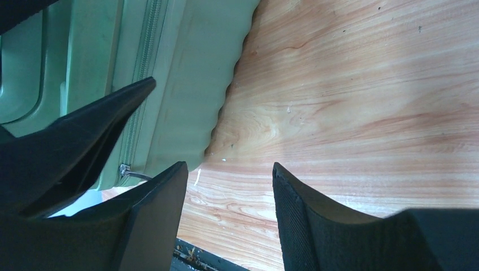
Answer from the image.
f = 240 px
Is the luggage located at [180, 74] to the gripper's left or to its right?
Left
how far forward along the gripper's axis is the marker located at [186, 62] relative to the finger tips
Not in frame
